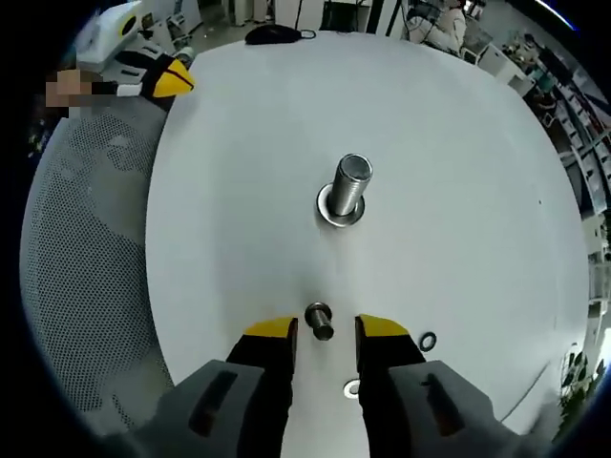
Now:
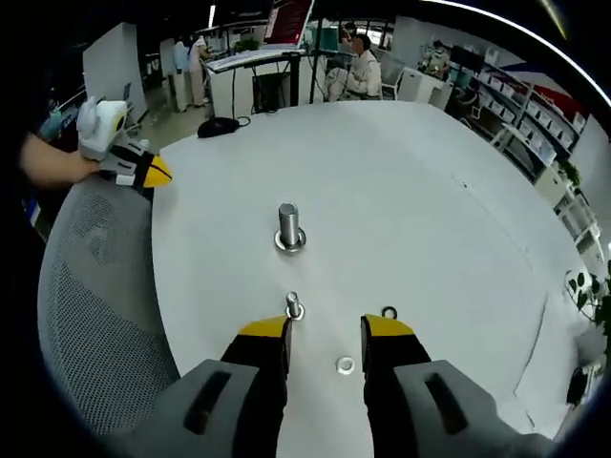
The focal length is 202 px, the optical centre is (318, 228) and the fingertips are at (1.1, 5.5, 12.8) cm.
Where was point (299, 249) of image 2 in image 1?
[348, 224]
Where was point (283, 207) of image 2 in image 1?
[347, 162]
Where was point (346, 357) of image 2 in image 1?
[354, 381]
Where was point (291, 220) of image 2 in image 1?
[355, 187]
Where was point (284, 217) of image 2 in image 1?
[346, 178]
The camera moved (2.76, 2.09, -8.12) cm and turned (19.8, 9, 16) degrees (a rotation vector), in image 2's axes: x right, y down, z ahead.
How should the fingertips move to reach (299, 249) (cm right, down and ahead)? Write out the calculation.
Match in image 1: (348, 224)
Lens distortion: small
Corrected for the turn = (348, 224) rotated by (-19.8, -9, -16) degrees = (325, 291)
Shift in y = 291 - 249 = 42 px
Pixels from centre = 291 - 228 = 63 px
Depth = (focal length * move down - pixels from centre * move ahead) / shift = (202 * 2.09 - 63 * (-8.12)) / 42 = (422.18 - (-511.56)) / 42 = 933.74 / 42 = 22.2 cm
Right of the camera = (x - centre x) * depth / focal length = (299 - 318) * 22.2 / 202 = -2.1 cm
Down from the camera = (y - centre y) * depth / focal length = (249 - 228) * 22.2 / 202 = 2.3 cm
Offset = (right, down, depth) - fingertips = (-2.1, 2.3, 22.2) - (1.1, 5.5, 12.8) = (-3.2, -3.2, 9.4) cm
Between the fingers? no
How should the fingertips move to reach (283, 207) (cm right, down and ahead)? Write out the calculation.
Match in image 1: (347, 162)
Lens distortion: too large to triangulate
Estimated depth: about 19.4 cm
Right of the camera = (x - centre x) * depth / focal length = (283 - 318) * 19.4 / 202 = -3.4 cm
Down from the camera = (y - centre y) * depth / focal length = (207 - 228) * 19.4 / 202 = -2.0 cm
Offset = (right, down, depth) - fingertips = (-3.4, -2.0, 19.4) - (1.1, 5.5, 12.8) = (-4.5, -7.5, 6.6) cm
Between the fingers? no
